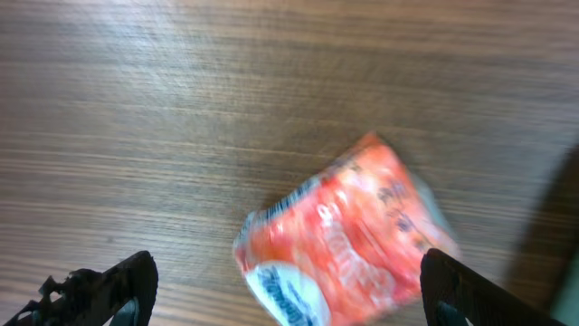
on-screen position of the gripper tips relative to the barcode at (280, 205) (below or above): below
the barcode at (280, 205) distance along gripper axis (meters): 0.025
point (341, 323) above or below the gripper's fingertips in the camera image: below
